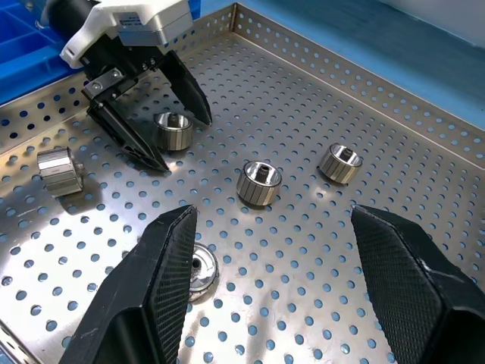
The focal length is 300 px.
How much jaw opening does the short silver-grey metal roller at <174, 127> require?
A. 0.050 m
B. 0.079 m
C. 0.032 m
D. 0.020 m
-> C.
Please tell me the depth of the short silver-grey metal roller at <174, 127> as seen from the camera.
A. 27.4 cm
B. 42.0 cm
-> A.
